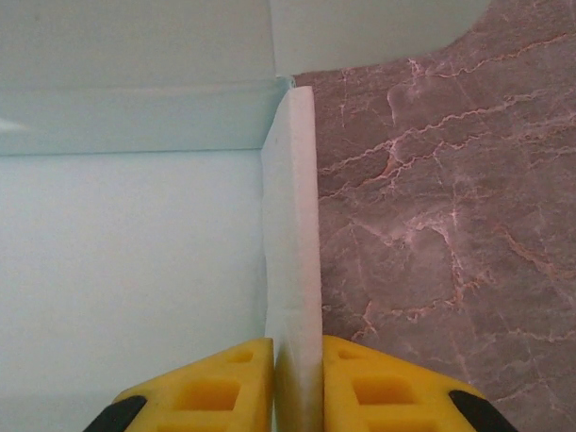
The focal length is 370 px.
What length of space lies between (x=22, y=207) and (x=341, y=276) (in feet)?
0.365

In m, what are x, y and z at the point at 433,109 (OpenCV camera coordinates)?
(0.053, -0.039, 0.133)

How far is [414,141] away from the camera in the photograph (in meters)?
0.131

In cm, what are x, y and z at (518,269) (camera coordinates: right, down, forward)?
(7.7, 1.8, 12.1)

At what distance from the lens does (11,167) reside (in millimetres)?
128

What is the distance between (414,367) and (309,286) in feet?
0.085

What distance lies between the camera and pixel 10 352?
4.76 inches

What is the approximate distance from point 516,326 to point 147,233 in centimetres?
12.4

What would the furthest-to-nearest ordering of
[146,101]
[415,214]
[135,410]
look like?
[415,214]
[146,101]
[135,410]

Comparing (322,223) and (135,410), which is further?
(322,223)

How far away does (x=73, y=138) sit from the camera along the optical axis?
4.67 inches

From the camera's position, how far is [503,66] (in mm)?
136

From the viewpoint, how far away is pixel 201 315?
0.385 ft

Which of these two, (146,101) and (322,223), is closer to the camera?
(146,101)

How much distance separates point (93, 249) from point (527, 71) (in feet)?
0.552

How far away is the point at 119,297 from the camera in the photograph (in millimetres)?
120

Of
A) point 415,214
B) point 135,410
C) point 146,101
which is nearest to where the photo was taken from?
point 135,410

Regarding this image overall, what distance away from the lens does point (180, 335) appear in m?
0.117

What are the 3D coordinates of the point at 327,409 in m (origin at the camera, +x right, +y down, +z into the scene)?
(0.007, 0.034, 0.064)

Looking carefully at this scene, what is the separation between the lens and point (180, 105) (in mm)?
107

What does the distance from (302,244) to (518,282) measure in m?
0.086

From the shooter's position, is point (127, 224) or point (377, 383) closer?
point (377, 383)
